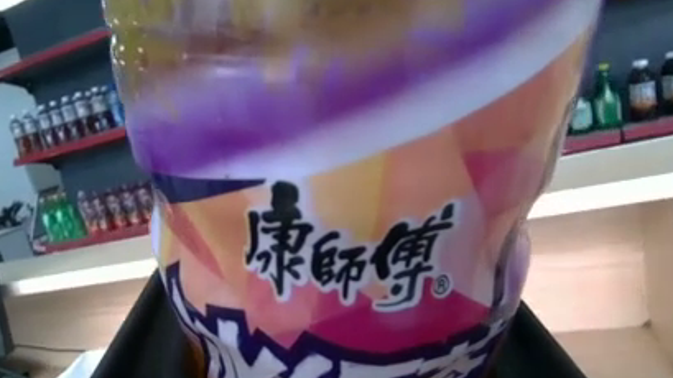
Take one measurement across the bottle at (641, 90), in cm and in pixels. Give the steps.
Physical size ≈ 17.6 cm
Endpoints: (639, 59), (644, 118)
Apparent size = sqrt((644 - 639)^2 + (118 - 59)^2) = 59 px
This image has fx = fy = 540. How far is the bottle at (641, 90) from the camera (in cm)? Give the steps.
Depth = focal length * physical size / apparent size = 540 * 17.6 / 59 = 161.1 cm
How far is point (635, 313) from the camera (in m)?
0.476
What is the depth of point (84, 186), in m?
2.394
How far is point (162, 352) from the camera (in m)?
0.091
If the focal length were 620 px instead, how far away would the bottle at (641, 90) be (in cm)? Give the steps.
Depth = focal length * physical size / apparent size = 620 * 17.6 / 59 = 184.9 cm
